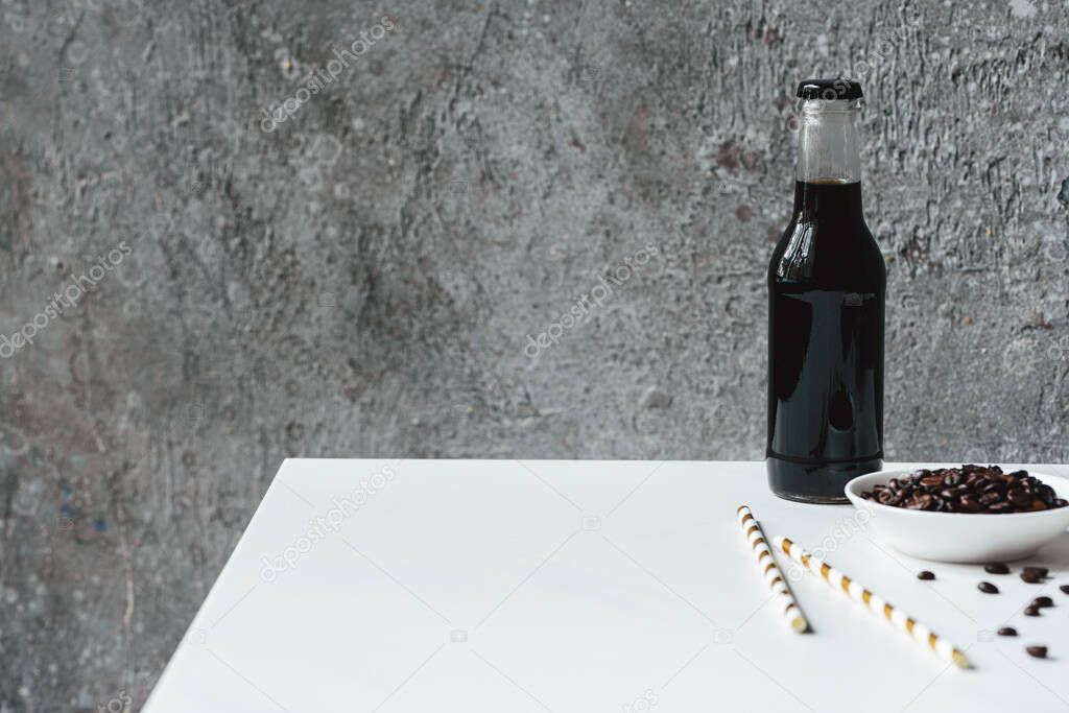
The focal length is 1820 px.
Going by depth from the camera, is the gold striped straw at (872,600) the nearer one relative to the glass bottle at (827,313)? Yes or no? yes
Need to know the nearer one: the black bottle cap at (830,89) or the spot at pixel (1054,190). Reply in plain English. The black bottle cap at (830,89), by the look of it.
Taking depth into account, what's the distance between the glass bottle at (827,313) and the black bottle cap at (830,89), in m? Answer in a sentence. I'd say 0.122 m.
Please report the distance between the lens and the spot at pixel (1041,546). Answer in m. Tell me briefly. 0.930 m, roughly.
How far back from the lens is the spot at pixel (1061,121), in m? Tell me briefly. Somewhere near 1.468 m.
